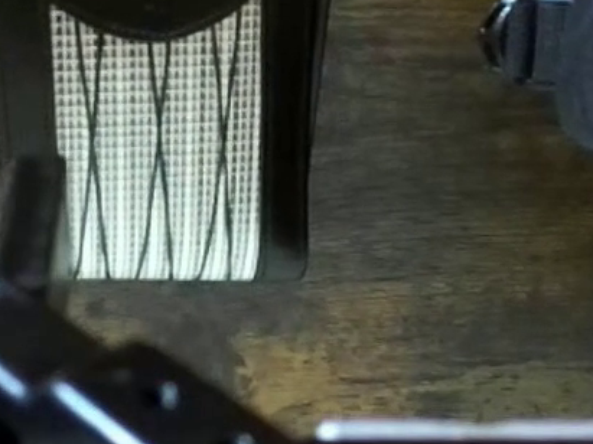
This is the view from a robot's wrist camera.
Does the wallet seen at [160, 118] appear deeper in the image than point [325, 273]? Write 1 for yes and 0 for no.
0
Pick the nearer of point [137, 320] and point [514, 56].
Point [514, 56]
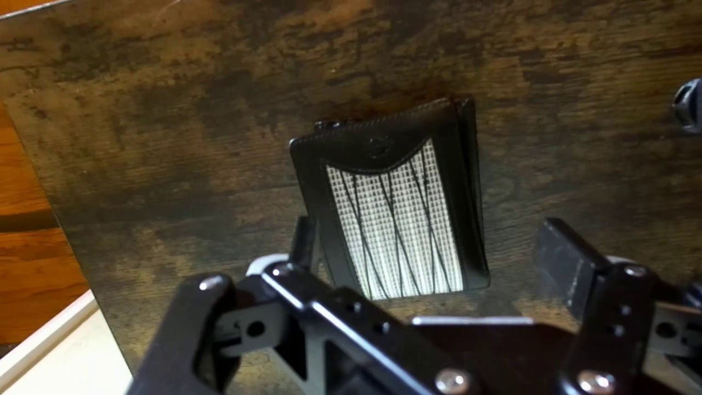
Does point [430, 230] appear deeper in the image than point [90, 136]? Write 1 for yes and 0 for no.
0
Pick the nearer of the wallet seen at [396, 230] and point [80, 355].
The wallet seen at [396, 230]
